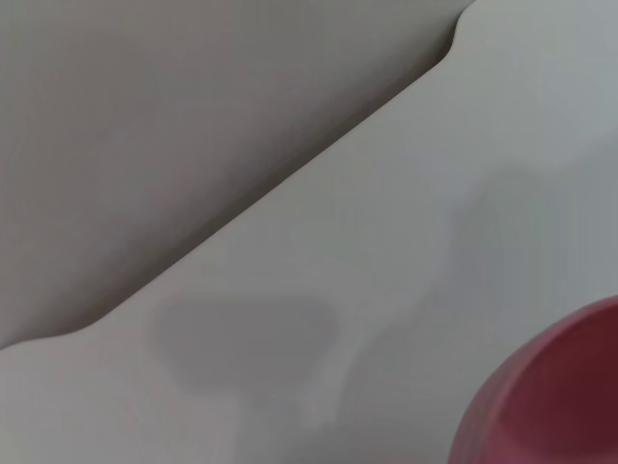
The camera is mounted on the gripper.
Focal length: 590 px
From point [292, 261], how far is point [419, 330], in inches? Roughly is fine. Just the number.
3
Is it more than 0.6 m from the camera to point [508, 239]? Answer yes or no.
No
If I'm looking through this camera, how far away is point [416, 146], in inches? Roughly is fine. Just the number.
15
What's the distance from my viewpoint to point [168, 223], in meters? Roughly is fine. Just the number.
0.37
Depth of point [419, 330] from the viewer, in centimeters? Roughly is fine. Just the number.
33
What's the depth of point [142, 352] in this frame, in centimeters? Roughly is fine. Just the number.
33
